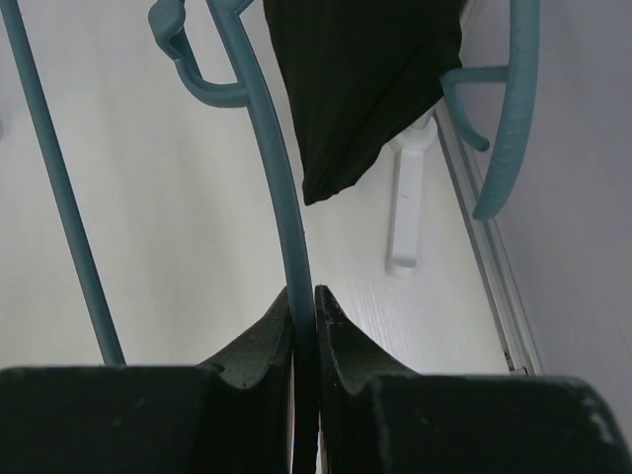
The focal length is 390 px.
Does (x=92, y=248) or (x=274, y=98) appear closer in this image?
(x=92, y=248)

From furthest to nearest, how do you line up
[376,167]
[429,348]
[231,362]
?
1. [376,167]
2. [429,348]
3. [231,362]

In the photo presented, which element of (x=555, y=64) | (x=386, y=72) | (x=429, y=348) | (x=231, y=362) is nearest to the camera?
(x=231, y=362)

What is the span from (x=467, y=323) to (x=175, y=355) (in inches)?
13.80

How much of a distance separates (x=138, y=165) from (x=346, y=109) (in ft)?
1.117

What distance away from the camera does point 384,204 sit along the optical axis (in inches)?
19.42

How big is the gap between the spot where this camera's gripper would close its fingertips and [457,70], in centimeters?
12.7

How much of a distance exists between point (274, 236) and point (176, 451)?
17.83 inches

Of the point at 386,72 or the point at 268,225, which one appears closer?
the point at 386,72

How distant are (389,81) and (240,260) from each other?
0.312 metres

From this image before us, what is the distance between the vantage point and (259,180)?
494 mm

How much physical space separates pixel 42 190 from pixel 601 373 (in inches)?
26.57

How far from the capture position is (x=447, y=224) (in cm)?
49.1

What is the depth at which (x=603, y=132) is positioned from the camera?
0.332 m

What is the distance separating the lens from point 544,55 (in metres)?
0.381

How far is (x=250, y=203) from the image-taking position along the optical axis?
19.19 inches

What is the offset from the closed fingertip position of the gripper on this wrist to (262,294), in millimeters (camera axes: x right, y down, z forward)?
(-61, 45, 317)

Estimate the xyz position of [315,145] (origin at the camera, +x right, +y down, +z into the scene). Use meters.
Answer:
(0.000, -0.081, 0.332)

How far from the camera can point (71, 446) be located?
0.100 ft

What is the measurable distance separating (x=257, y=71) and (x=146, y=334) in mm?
416

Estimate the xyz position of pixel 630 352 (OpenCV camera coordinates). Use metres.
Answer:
(0.291, 0.104, 0.354)

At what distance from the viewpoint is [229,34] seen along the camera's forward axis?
0.113 m

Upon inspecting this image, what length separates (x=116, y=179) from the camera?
19.18 inches

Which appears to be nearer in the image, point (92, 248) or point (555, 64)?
point (555, 64)

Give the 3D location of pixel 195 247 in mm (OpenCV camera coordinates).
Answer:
(-148, 9, 474)

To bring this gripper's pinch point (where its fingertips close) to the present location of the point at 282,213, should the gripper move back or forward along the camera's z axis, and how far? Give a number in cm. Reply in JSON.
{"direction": "back", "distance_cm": 4.0}

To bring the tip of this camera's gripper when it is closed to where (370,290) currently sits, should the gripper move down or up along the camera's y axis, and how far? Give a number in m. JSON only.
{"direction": "down", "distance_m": 0.041}
